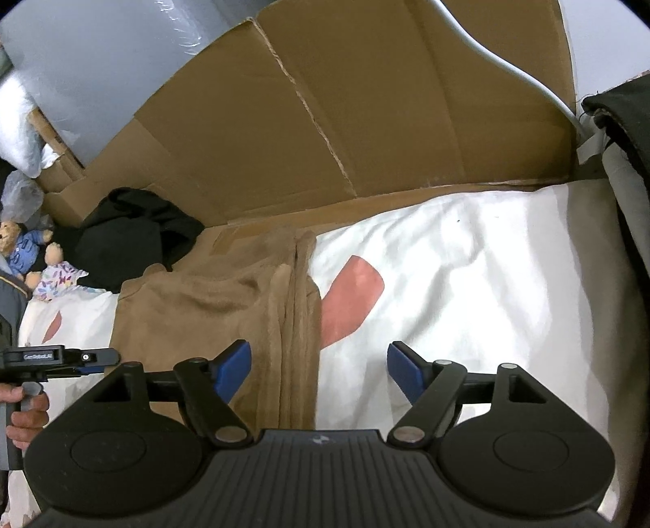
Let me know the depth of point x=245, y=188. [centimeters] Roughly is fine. Approximately 35 centimeters.
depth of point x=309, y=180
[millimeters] Approximately 314 millimeters.
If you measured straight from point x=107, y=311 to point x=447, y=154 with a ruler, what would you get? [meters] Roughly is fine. The distance is about 0.53 meters.
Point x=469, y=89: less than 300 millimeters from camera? Yes.
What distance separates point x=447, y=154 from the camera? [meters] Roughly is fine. I'd estimate 0.24 meters.
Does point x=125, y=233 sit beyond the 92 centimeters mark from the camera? No.
